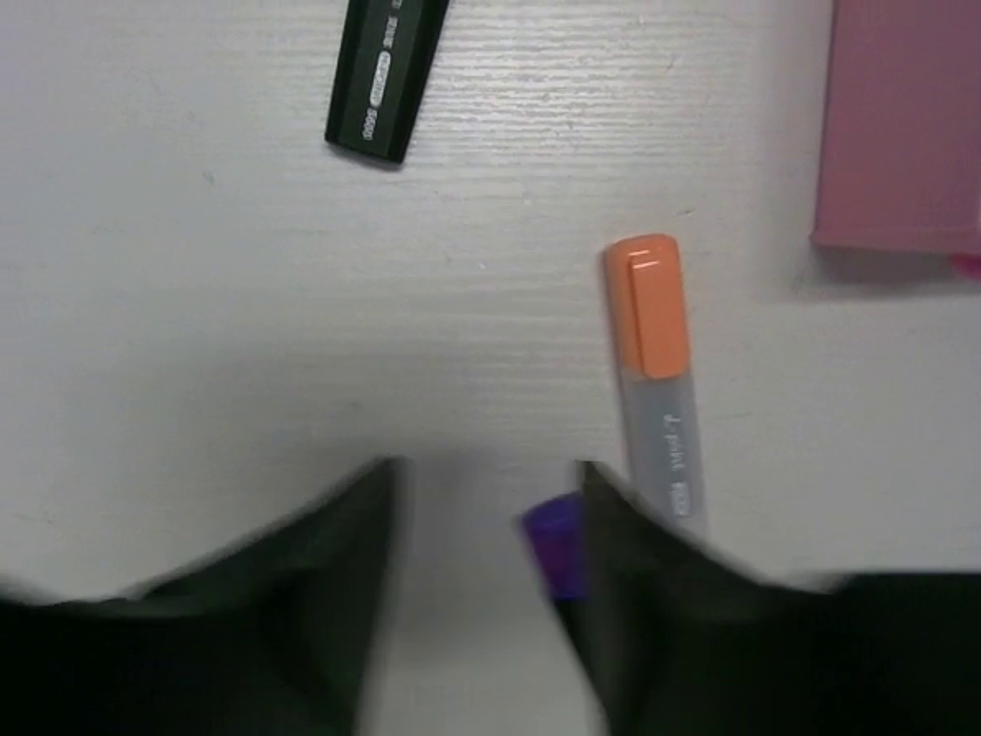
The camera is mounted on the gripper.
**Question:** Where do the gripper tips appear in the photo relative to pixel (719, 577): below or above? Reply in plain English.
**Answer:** In the photo, the gripper tips are above pixel (719, 577).

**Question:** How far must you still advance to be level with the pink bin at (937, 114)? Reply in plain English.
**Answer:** Approx. 8.1 cm.

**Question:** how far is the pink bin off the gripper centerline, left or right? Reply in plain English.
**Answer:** Probably 11.6 cm right.

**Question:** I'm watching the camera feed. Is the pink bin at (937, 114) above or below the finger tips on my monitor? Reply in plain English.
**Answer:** The pink bin at (937, 114) appears above the finger tips in the picture.

